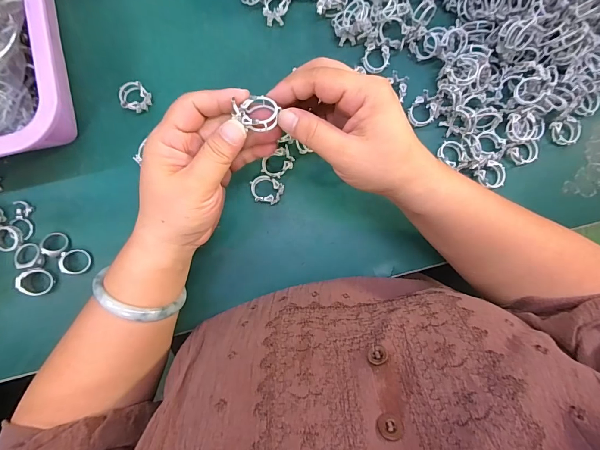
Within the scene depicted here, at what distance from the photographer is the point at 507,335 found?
7.98 inches

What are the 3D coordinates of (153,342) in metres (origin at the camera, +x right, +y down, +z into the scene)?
(-0.119, 0.096, 0.267)

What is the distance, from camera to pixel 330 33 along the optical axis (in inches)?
13.22

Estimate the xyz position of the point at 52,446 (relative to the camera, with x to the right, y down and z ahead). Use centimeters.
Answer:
(-15.9, 14.2, 21.1)

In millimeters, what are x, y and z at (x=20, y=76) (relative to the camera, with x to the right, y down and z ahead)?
(-230, -122, 271)

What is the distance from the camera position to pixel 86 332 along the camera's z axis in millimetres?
242

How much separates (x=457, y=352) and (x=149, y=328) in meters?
0.223

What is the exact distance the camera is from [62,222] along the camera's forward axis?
316 mm

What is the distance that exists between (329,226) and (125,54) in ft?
0.872

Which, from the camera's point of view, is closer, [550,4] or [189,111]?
[189,111]

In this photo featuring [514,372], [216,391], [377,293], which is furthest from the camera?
[377,293]

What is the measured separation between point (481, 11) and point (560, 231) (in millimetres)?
221

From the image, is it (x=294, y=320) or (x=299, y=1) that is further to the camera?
(x=299, y=1)

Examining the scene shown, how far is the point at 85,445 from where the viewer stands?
216 millimetres

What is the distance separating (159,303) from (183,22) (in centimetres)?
28.0

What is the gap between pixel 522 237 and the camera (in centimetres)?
24.2

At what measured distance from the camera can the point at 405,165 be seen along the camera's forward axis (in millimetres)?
220

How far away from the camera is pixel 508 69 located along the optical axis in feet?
1.068

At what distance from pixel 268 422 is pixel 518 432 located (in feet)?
0.396

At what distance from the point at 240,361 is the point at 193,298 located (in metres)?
0.116

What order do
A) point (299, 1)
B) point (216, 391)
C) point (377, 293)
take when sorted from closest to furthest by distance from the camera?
point (216, 391) → point (377, 293) → point (299, 1)

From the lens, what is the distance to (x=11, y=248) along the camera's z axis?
0.304m

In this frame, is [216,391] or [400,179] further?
[400,179]
